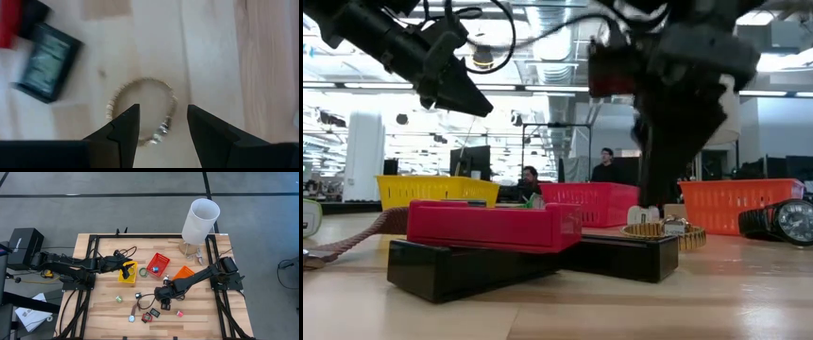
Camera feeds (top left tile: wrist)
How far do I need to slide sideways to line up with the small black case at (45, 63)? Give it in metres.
left by 0.099 m
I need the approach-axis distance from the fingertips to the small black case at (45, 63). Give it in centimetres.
approx. 3.0 cm
